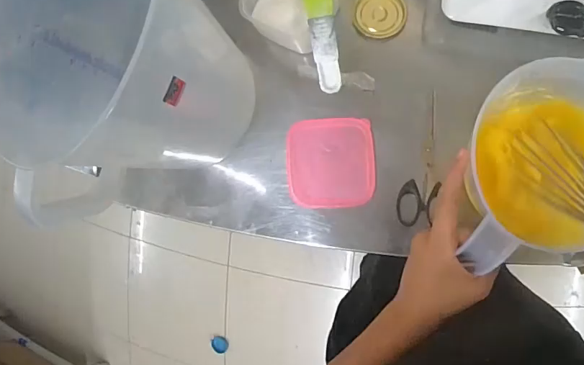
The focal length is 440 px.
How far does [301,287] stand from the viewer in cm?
142.3

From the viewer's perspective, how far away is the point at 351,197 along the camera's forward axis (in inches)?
19.07

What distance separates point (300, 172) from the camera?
1.637 ft

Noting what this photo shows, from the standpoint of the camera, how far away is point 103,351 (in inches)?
61.83

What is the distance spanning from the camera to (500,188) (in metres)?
0.368

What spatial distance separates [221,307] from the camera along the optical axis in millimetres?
1433

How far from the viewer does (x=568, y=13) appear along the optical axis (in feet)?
1.183

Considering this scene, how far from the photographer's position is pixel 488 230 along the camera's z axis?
302mm

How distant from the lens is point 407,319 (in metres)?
0.350

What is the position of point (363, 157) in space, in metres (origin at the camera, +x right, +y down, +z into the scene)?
(0.079, -0.028, 0.482)
